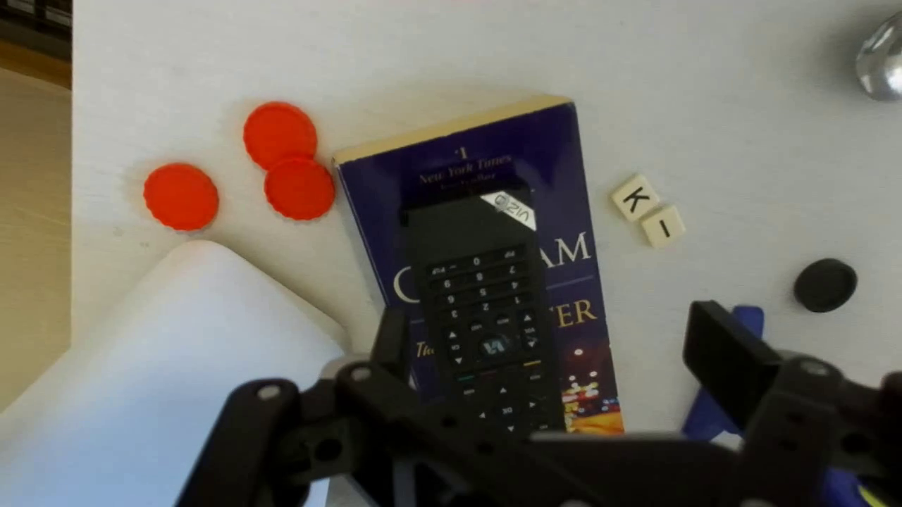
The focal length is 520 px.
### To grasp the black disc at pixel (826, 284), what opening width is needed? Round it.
0.03 m

